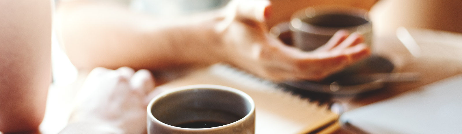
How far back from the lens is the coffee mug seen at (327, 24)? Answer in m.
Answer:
Close to 0.495 metres.
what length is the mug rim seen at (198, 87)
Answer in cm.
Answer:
7.9 centimetres, roughly.
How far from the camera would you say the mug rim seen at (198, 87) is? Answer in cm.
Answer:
Close to 29.8 centimetres.
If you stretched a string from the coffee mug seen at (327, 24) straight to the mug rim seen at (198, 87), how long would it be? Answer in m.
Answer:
About 0.257 metres.
